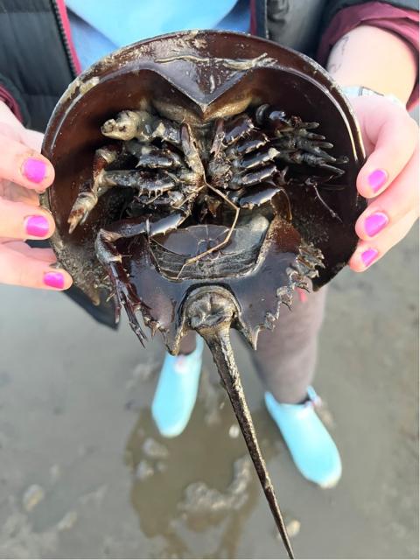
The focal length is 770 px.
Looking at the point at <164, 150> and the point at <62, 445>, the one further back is the point at <62, 445>.
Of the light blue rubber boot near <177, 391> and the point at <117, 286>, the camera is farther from the light blue rubber boot near <177, 391>.
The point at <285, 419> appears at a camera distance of one hundred fifty-one centimetres.
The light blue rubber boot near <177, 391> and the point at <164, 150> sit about seventy-one centimetres from each other.
